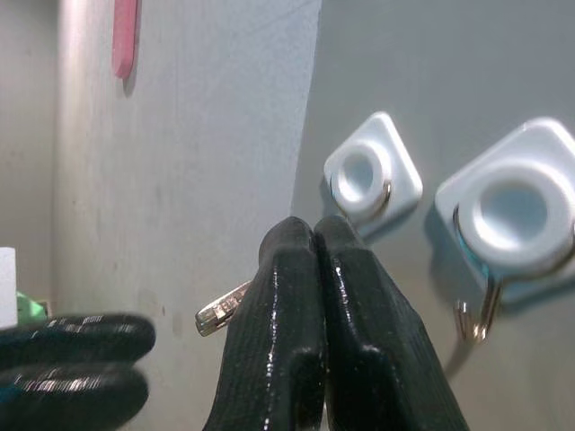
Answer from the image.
> The spot at (446, 200) closer than 5 centimeters to the lens?
Nope
> I'd like the distance from the camera to the spot at (174, 140). Tell me briefly.
It's about 34.7 centimeters away.
> So how far away from us is the spot at (441, 49) in this picture? Tell me briefly.
Its depth is about 12.3 centimeters.
> Which of the spot at (224, 382) and the spot at (472, 174) is at the front, depth-wise? Tell me briefly.
The spot at (224, 382), by the look of it.
> Please give distance of the spot at (446, 200) from the spot at (526, 216). Tell me briefly.
Estimated: 2.5 centimeters.
> Guess how far the spot at (312, 70) is from the lens. Tell me briefly.
Close to 18.0 centimeters.
> Next, the distance between the spot at (441, 49) and the spot at (224, 382). Tell me briefly.
Straight line: 12.2 centimeters.
